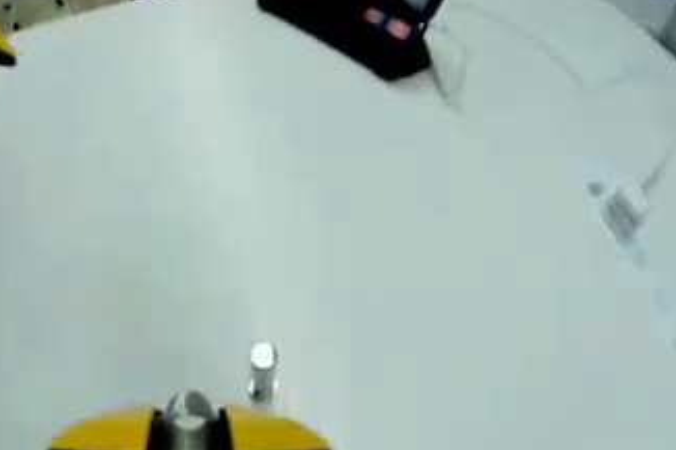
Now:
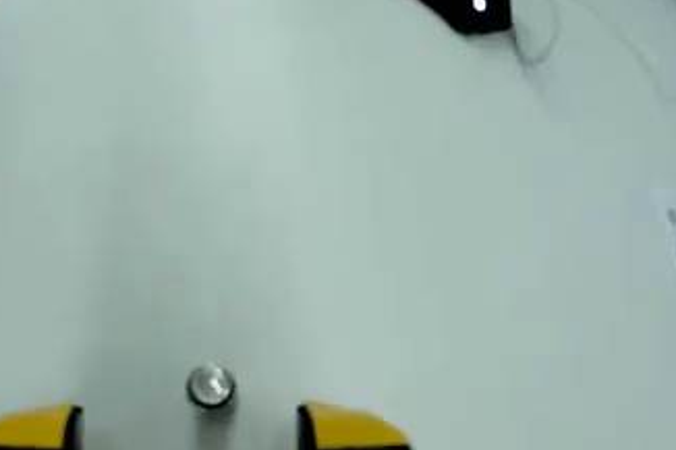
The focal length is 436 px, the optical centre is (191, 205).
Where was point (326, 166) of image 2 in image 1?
[288, 205]
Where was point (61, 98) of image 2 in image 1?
[73, 179]
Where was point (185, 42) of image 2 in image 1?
[166, 123]
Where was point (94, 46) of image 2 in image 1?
[92, 134]
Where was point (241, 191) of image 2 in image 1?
[227, 233]
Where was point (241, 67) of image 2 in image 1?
[213, 138]
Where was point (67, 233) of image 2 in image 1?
[99, 280]
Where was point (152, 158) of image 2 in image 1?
[156, 217]
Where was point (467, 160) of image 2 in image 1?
[398, 182]
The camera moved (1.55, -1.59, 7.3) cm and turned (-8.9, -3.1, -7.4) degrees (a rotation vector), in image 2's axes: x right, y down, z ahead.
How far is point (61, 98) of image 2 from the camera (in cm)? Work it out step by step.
Same point in image 1: (73, 179)
Lens distortion: too large to triangulate
Estimated depth: about 27.8 cm
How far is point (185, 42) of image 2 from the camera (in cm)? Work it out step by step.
Same point in image 1: (166, 123)
Lens distortion: too large to triangulate
Estimated depth: about 29.6 cm
